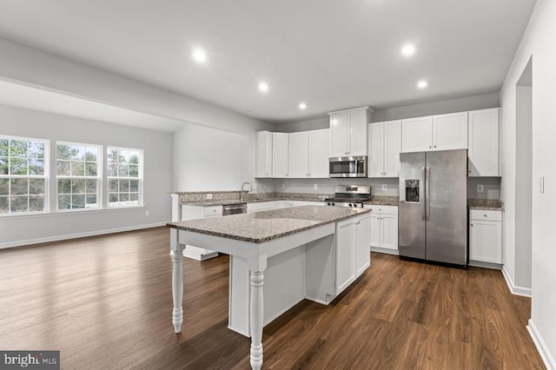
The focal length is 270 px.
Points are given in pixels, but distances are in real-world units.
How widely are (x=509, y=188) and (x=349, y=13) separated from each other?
284 cm

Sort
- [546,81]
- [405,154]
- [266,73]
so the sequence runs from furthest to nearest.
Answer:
1. [405,154]
2. [266,73]
3. [546,81]

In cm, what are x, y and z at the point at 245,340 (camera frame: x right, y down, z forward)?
(-25, 121, 210)

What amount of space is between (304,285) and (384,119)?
3.76m

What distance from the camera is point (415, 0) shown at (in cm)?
209

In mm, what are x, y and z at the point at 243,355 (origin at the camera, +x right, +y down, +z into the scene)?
(-243, 1211, 1909)

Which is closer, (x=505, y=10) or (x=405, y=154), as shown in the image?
(x=505, y=10)

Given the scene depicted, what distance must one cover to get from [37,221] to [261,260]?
599 cm

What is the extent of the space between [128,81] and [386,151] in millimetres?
4240

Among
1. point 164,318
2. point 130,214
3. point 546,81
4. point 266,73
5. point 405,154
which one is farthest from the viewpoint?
point 130,214

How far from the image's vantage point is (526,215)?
286 cm

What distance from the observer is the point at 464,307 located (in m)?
2.63

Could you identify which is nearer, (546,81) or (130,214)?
(546,81)

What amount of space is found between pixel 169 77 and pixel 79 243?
4040mm

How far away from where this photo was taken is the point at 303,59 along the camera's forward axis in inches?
124

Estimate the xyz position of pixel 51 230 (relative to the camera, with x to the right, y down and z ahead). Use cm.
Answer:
(-469, 95, 558)

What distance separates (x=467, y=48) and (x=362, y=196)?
120 inches

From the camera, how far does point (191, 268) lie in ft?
12.7

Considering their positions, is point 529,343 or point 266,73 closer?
point 529,343

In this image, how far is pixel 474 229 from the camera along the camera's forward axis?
3.92 m

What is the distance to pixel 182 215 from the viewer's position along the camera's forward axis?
4633 millimetres

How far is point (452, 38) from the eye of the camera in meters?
2.65

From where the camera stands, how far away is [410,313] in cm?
252
